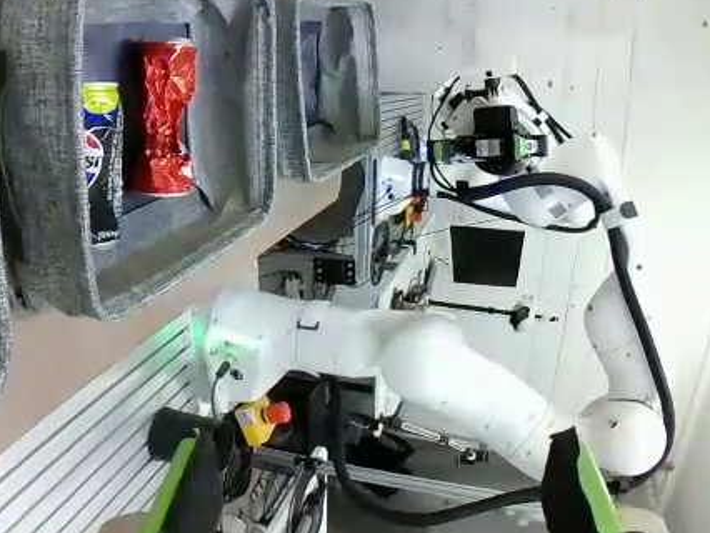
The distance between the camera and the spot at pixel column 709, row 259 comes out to 11ft.
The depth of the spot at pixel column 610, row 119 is 10ft.
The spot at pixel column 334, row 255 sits 7ft from the camera.
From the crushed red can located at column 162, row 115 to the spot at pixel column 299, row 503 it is 3ft.
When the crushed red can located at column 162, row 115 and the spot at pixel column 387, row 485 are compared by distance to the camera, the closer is the crushed red can located at column 162, row 115.
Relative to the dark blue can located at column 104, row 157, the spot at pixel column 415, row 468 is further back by 12ft.
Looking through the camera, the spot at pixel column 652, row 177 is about 10ft away.
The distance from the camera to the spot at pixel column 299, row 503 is 4ft.
